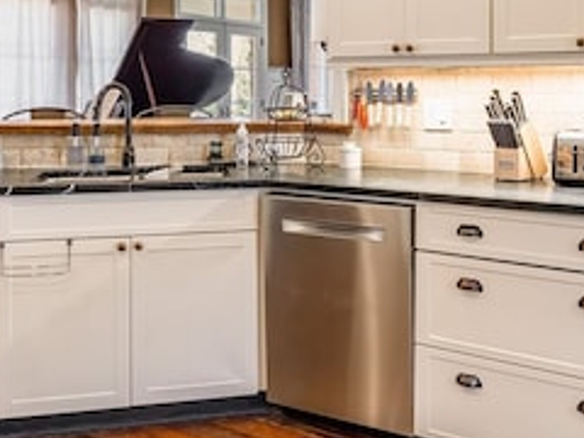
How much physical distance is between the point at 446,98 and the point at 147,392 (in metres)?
1.65

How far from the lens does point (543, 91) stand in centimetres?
288

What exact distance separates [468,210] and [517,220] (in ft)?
0.55

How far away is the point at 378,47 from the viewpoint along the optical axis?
2.92 metres

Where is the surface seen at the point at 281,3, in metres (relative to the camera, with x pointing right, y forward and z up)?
(-0.13, 9.32, 2.73)

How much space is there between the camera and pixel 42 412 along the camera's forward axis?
9.60 feet

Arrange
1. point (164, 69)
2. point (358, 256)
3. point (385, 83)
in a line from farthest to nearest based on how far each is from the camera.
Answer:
point (164, 69) > point (385, 83) > point (358, 256)

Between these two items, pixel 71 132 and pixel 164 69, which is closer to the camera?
pixel 71 132

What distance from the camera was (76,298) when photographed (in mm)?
2878

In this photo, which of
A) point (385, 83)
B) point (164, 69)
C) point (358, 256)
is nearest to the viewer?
point (358, 256)

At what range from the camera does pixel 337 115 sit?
11.3 ft

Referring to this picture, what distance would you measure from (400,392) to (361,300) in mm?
337

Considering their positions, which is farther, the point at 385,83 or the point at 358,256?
the point at 385,83

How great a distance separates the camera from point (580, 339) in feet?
7.56

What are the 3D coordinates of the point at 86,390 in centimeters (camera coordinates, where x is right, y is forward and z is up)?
(-74, 294, -60)

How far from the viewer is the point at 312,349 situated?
114 inches

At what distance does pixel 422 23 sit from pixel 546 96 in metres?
0.57

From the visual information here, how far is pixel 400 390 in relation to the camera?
2.71 m

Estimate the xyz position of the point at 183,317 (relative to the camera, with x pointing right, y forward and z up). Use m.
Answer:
(-0.40, 2.97, -0.35)

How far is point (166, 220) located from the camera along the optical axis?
2885 millimetres

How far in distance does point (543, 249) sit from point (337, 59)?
1.20 metres

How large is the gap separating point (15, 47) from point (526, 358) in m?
5.19
